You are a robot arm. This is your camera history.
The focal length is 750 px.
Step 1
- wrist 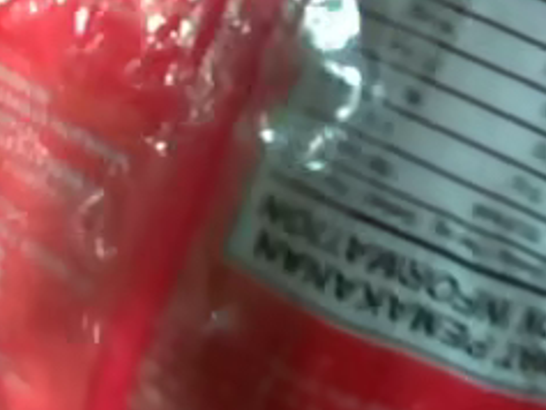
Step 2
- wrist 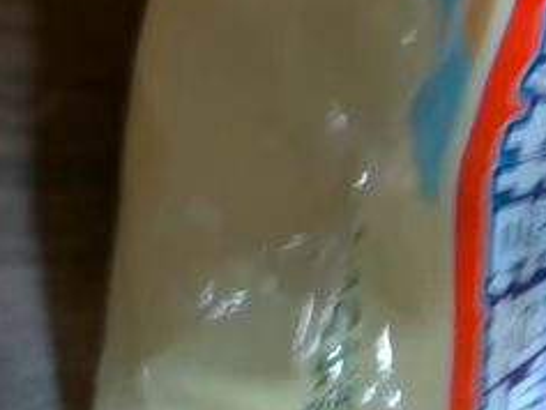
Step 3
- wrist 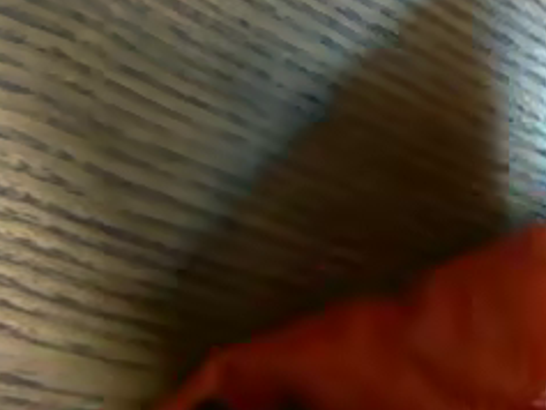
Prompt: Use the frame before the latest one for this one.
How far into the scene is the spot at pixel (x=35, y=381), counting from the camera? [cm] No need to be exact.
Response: 10 centimetres, roughly.

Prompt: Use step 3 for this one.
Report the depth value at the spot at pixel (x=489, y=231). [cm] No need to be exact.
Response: The depth is 12 centimetres.

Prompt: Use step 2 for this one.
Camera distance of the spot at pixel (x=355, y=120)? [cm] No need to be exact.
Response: Somewhere near 8 centimetres.

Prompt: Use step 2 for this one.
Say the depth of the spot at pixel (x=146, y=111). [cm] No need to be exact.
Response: That's 8 centimetres.

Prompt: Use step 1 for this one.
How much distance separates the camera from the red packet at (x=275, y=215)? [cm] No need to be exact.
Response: Close to 6 centimetres.

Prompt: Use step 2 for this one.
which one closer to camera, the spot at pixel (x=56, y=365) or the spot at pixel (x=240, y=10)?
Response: the spot at pixel (x=240, y=10)

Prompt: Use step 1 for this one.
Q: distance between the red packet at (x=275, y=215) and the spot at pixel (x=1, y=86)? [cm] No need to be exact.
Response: approx 3 centimetres

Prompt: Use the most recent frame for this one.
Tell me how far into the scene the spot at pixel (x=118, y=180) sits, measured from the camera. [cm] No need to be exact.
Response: It's roughly 9 centimetres from the lens.

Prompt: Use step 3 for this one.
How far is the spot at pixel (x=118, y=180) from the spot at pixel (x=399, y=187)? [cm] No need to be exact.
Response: It comes to 4 centimetres.

